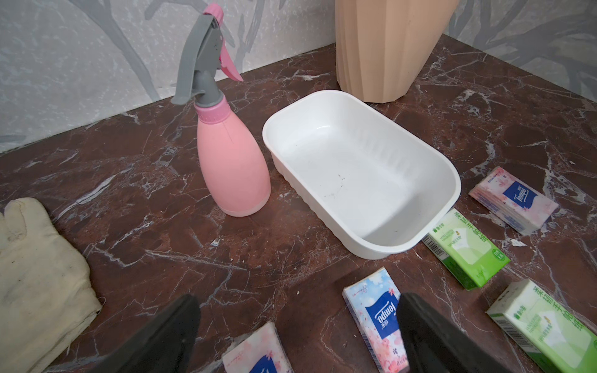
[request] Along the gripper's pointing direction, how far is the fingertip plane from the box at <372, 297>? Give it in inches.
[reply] Around 3 inches.
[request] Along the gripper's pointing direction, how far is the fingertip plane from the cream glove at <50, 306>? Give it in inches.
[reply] Around 4 inches.
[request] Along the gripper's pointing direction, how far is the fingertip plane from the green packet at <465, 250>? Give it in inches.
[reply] Around 5 inches.
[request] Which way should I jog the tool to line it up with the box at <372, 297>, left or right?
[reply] Right.
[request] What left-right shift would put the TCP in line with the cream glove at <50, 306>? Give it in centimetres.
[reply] 28 centimetres left.
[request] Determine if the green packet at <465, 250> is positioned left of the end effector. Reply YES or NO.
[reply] NO.
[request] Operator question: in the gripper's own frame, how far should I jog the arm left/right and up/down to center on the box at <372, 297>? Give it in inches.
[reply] 3 inches right, then 4 inches down.
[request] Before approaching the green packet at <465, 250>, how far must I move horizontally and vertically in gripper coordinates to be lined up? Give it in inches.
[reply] 7 inches right, then 3 inches down.
